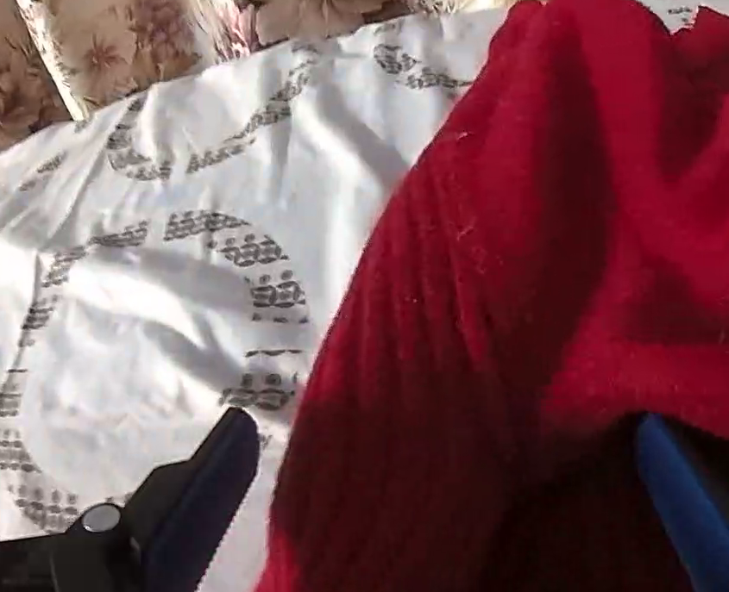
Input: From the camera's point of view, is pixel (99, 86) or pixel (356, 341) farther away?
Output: pixel (99, 86)
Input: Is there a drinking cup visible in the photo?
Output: No, there is not.
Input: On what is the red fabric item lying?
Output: The red fabric item is lying on a wrinkled white cloth with grey printed markings.
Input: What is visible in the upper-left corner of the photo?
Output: It is a fabric surface with a floral pattern.
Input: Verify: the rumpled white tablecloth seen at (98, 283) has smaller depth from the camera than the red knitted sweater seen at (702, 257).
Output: No
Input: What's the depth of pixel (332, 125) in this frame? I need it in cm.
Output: 26.4
